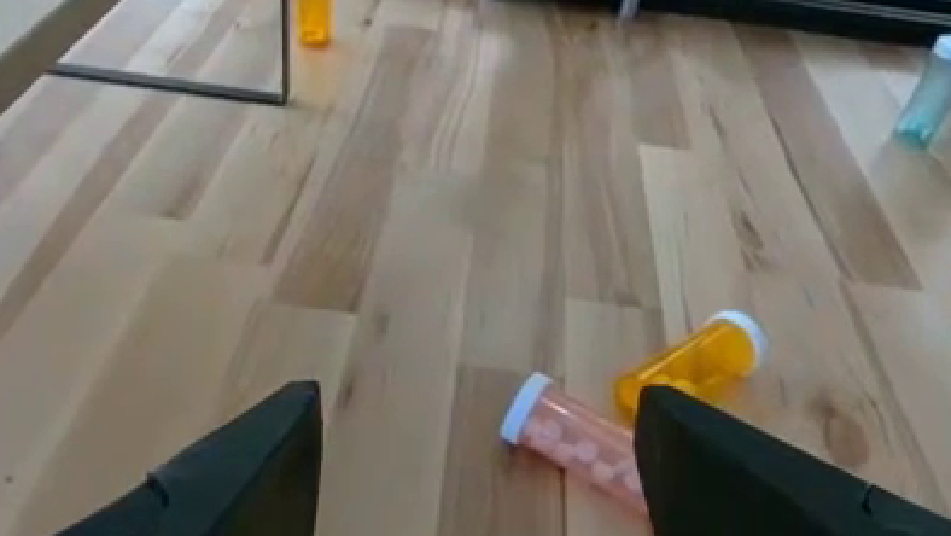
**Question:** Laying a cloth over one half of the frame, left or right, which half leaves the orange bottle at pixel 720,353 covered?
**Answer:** right

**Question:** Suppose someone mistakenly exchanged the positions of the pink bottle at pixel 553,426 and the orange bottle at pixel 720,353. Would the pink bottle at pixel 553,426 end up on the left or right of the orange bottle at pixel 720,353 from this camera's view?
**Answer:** right

